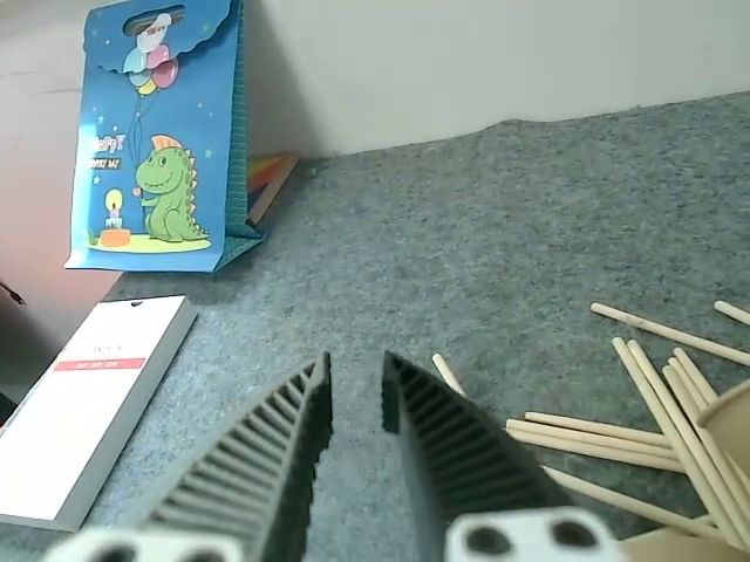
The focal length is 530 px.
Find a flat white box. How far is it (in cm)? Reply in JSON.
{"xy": [83, 410], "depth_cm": 38.5}
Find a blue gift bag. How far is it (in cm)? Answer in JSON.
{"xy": [158, 135], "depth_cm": 48.6}
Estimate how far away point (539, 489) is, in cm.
8.7
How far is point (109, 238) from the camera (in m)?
0.503
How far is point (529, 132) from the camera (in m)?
0.486
